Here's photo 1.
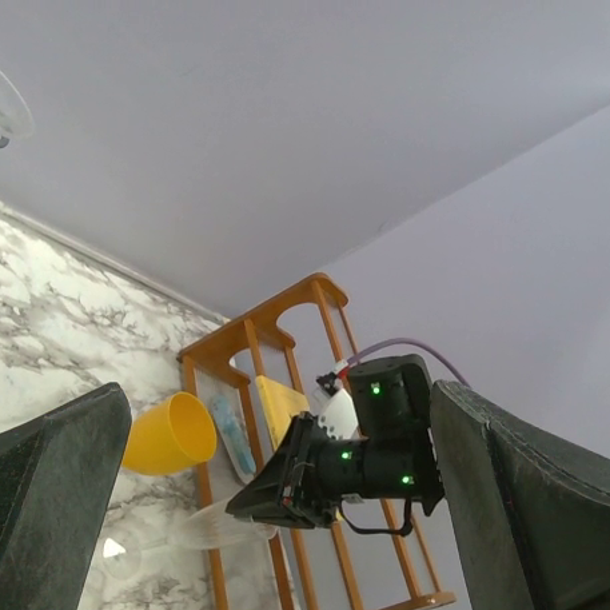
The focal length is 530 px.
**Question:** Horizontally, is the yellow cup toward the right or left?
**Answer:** left

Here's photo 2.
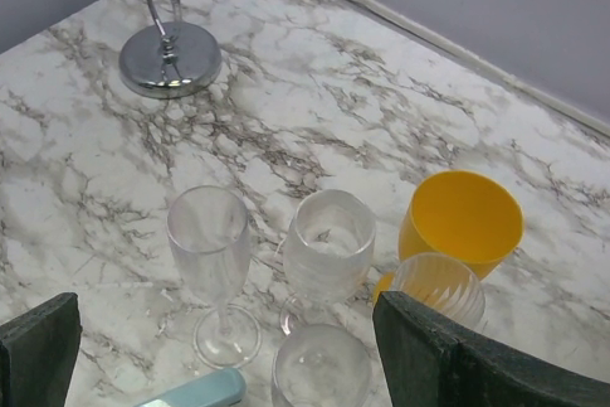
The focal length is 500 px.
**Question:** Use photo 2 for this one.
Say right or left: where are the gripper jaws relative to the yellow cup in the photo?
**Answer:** left

